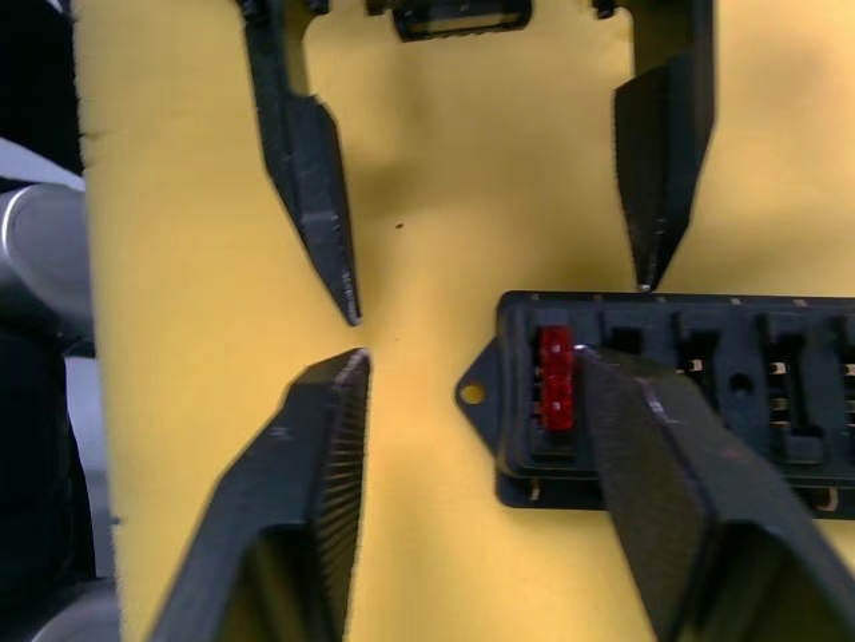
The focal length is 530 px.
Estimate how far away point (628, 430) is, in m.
0.08
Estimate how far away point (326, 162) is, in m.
0.12
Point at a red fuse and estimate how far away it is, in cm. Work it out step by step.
Position in the image: (556, 340)
Endpoints: (555, 327), (555, 431)
Size in pixels = 431 − 327 = 104 px
Actual size ≈ 2.1 cm
Depth = focal length × actual size ÷ size in pixels = 530 × 2.1 ÷ 104 = 10.7 cm
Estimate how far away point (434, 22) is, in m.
0.12
